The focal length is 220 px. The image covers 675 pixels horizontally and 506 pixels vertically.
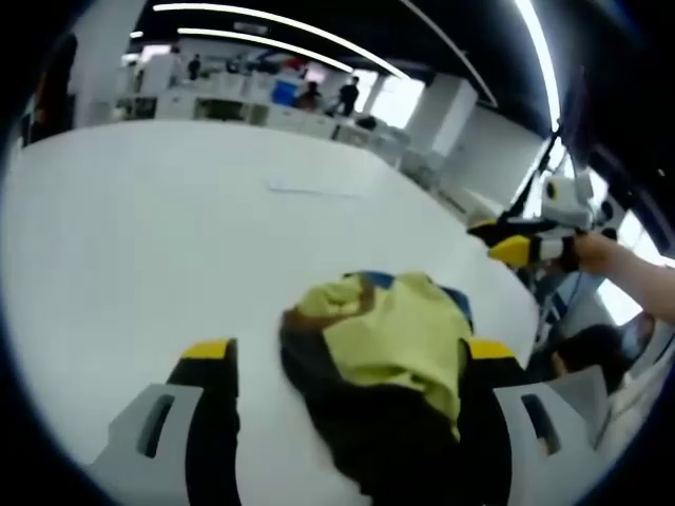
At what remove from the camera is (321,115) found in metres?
2.14

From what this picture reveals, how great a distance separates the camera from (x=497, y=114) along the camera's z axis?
3624 mm

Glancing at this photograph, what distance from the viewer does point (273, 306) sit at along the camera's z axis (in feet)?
0.77

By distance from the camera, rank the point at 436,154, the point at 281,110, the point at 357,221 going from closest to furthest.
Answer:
the point at 357,221, the point at 281,110, the point at 436,154

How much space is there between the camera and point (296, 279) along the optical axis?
0.920 feet

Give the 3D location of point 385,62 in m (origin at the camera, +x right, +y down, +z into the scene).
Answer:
(1.026, -4.780, 4.300)

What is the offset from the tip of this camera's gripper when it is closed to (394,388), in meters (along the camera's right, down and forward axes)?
(0.041, 0.061, 0.024)

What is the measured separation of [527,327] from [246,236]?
662 millimetres

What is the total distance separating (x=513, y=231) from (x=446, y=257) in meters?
0.26

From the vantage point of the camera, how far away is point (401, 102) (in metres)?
5.47

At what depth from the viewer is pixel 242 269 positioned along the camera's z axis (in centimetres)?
25.5

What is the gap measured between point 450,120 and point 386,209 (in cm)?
423.2

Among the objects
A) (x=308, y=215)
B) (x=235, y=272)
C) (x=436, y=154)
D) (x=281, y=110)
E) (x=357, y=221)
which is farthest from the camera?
(x=436, y=154)

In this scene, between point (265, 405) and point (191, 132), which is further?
point (191, 132)

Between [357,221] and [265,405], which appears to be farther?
[357,221]

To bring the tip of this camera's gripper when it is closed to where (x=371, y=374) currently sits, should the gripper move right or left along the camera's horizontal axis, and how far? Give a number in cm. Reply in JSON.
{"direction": "right", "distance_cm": 2.4}

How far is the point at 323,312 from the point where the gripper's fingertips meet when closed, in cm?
10.8

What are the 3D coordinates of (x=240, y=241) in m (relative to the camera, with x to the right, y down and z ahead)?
(-0.147, -0.007, 0.290)

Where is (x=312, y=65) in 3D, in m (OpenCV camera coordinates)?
(-1.172, -6.389, 5.950)

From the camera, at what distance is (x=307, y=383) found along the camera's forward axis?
0.534 ft

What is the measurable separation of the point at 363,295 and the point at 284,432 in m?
0.19

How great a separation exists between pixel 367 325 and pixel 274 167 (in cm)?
47.9

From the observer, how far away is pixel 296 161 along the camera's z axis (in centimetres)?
62.5

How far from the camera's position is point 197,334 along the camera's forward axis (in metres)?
0.17

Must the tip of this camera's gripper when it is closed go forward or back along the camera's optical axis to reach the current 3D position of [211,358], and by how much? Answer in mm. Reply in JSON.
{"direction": "back", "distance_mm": 55}

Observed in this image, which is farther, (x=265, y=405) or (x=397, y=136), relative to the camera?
(x=397, y=136)
